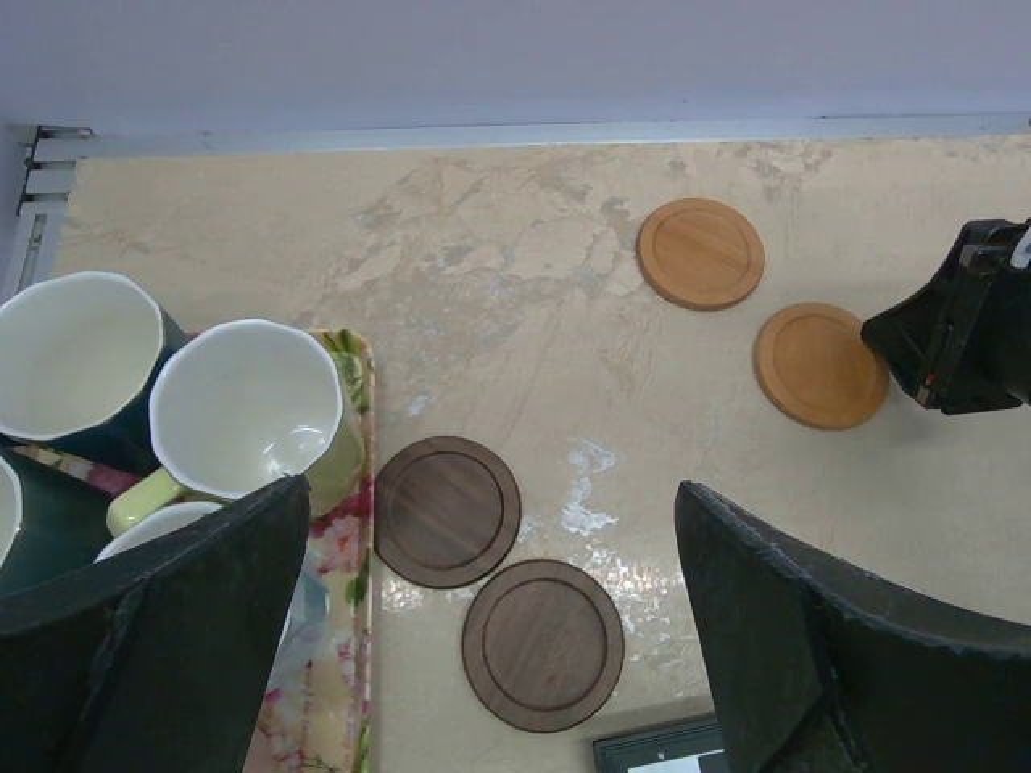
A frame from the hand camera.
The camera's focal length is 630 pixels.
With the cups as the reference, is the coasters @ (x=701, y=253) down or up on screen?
up
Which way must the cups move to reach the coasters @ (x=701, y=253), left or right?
right
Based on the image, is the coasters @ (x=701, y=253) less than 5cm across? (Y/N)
N
